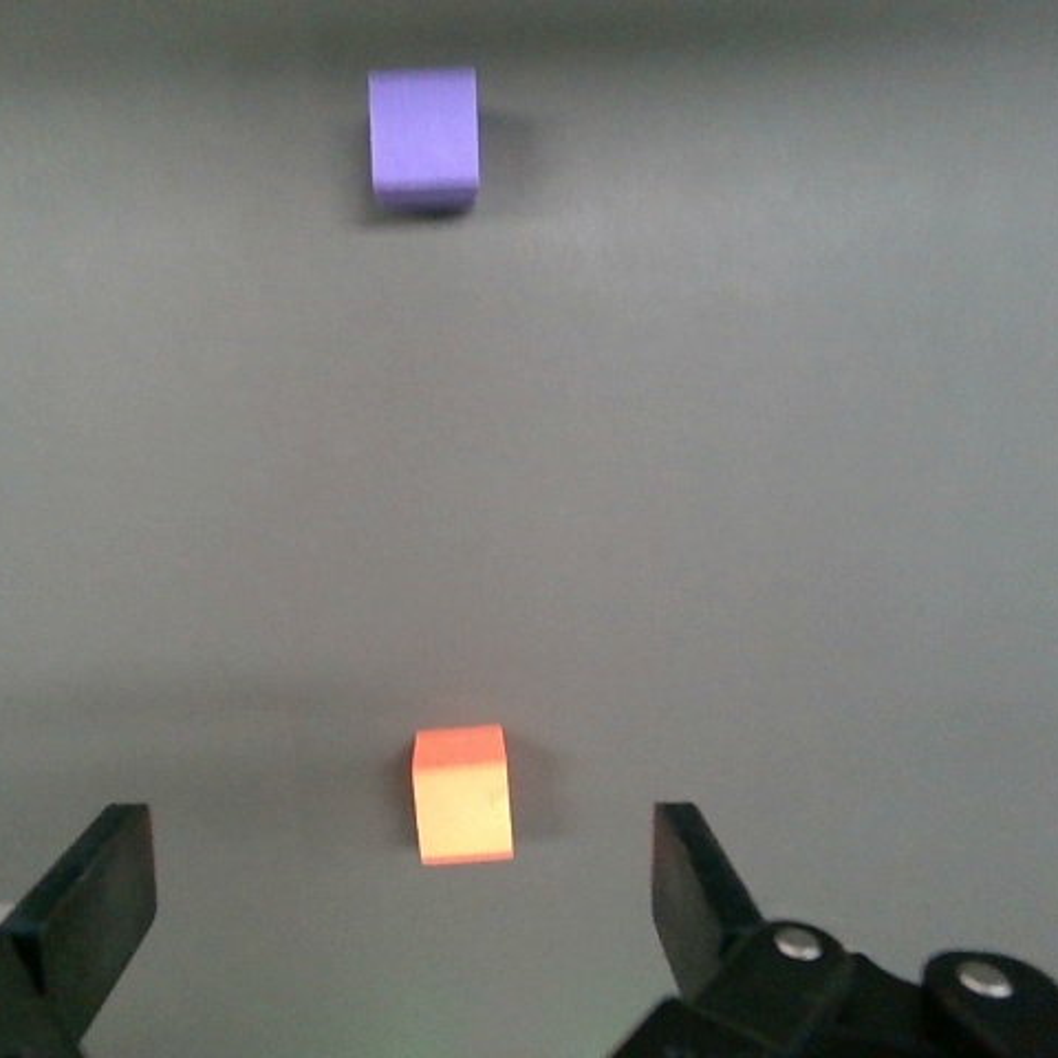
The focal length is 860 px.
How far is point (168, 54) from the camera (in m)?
0.517
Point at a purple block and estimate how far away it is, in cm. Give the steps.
Pixel: (424, 133)
Edge pixels: (372, 141), (478, 138)
Apparent size = √((478 − 372)² + (141 − 138)²) = 106 px
Actual size ≈ 5.8 cm
Depth = focal length × actual size / apparent size = 860 × 5.8 / 106 = 47.1 cm
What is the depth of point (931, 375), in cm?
54.5
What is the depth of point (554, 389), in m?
0.549
